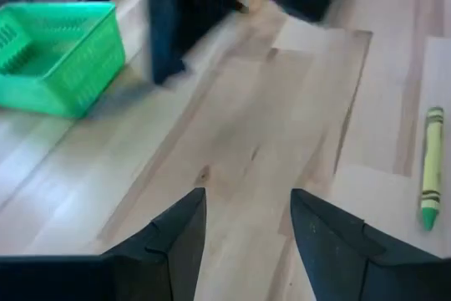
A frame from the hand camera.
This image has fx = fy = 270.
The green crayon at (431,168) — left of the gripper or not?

No.

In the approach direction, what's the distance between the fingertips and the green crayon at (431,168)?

5.6 cm more.

